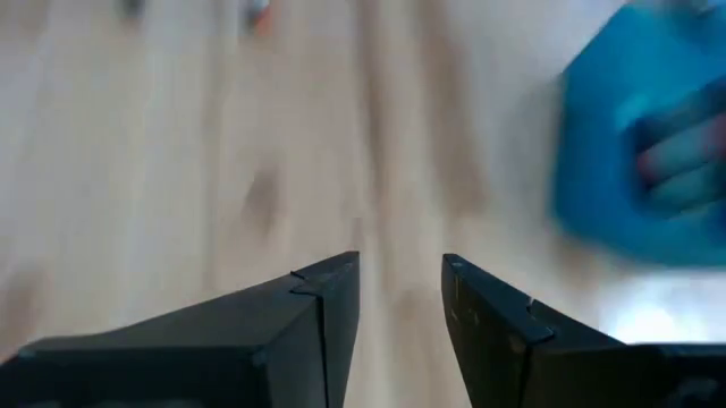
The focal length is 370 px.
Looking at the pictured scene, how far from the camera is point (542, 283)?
245mm

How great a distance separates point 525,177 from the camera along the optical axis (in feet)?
0.89

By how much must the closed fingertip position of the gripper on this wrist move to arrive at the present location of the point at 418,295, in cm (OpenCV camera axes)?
(1.7, 3.4, 10.6)

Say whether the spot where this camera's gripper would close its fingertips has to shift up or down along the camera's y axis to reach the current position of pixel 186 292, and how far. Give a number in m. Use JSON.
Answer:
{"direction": "down", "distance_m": 0.024}

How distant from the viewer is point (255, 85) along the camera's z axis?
9.01 inches

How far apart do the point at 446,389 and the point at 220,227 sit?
0.15 m

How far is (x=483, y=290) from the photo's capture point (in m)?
0.08

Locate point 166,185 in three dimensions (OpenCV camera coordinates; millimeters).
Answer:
(-107, -11, 193)

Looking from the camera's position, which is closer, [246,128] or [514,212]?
[246,128]

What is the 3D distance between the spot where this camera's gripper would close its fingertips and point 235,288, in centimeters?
11.3

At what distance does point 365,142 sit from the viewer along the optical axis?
0.785 ft

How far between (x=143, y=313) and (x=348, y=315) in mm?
137

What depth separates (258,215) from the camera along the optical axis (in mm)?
202

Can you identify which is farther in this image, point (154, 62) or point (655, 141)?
point (655, 141)

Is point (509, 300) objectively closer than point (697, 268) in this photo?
Yes

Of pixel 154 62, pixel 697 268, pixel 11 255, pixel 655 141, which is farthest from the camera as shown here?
pixel 655 141

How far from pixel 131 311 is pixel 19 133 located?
0.10m

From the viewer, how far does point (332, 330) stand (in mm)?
68

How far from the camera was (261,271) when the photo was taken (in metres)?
0.19

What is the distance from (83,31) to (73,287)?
0.475 ft

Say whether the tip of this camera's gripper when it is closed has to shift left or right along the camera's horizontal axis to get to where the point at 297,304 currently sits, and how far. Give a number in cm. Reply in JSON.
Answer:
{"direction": "left", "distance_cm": 2.3}

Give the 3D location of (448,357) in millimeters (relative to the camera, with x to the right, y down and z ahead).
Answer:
(44, 86, 209)

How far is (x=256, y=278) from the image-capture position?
7.54 inches

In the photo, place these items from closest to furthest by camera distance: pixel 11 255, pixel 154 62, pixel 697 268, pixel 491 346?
pixel 491 346 < pixel 11 255 < pixel 154 62 < pixel 697 268

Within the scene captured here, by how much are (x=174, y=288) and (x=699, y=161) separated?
34.9cm

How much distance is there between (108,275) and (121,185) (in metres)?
0.05

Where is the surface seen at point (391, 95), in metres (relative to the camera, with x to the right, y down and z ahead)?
(0.015, -0.077, 0.258)
